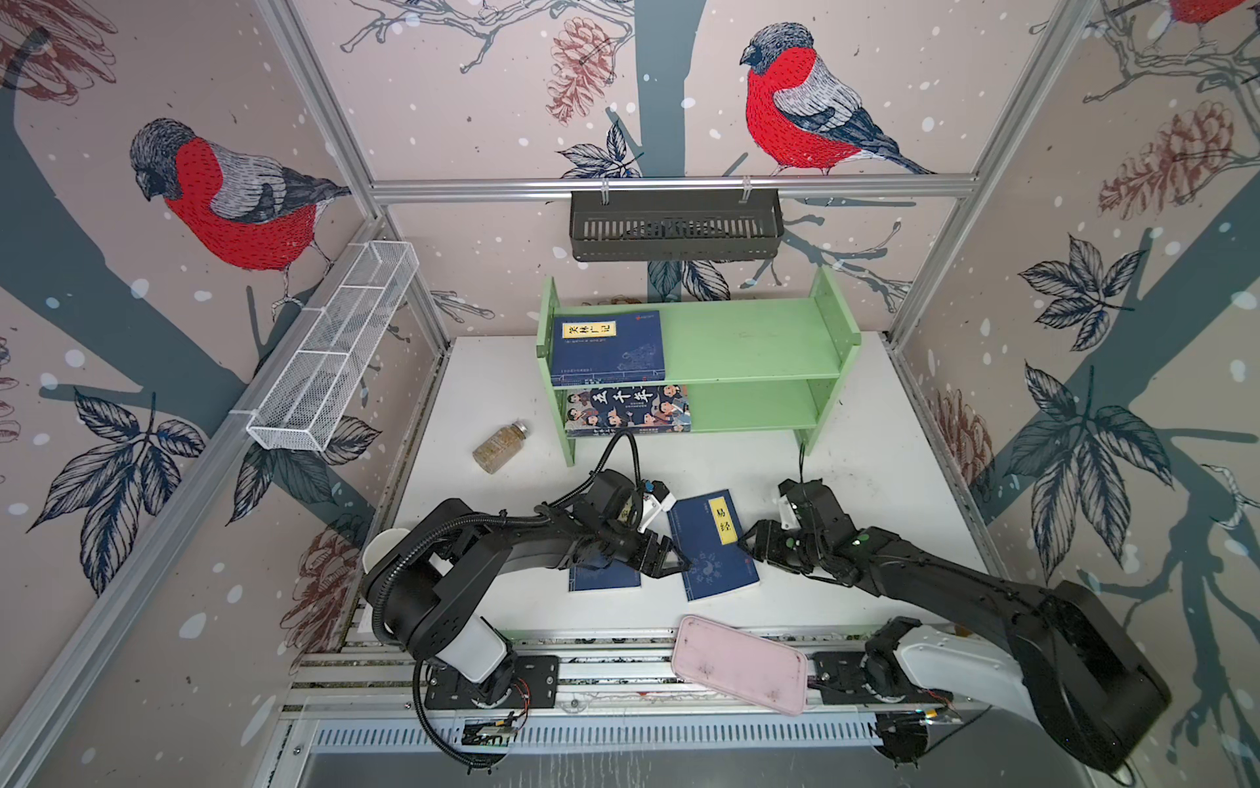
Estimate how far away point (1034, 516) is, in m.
0.827
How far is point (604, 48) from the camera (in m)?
0.799
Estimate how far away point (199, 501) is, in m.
0.561
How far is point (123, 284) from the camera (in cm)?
52.7
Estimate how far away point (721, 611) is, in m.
0.819
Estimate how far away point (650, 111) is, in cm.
86.6
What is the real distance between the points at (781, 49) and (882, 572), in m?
0.823
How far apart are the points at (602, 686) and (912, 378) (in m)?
0.989
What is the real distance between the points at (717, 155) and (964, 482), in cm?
85.2
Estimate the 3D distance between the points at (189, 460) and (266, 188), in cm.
41.4
